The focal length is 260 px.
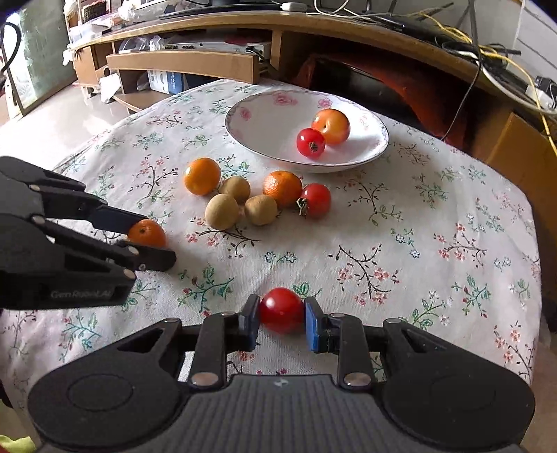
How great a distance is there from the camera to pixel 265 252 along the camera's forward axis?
0.20 m

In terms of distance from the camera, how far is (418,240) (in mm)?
209

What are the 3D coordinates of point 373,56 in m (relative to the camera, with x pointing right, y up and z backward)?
(0.183, 0.369, -0.396)

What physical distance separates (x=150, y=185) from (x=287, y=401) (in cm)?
25.1

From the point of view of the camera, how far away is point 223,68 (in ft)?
1.35

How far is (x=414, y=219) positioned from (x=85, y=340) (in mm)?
300

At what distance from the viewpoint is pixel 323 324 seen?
10.1 cm

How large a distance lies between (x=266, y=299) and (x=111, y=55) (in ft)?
3.30

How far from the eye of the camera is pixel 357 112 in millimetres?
299

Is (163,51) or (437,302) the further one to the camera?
(163,51)

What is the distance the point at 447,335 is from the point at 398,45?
1.240ft

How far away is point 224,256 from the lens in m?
0.20

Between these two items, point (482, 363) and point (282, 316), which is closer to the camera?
point (482, 363)

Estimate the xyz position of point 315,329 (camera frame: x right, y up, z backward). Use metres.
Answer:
(0.014, -0.035, -0.100)

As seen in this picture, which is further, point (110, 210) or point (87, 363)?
point (110, 210)

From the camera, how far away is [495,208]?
0.23 m

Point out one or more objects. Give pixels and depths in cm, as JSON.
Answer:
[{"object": "tomato", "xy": [281, 310], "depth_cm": 13.2}]

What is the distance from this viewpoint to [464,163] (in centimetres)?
28.7
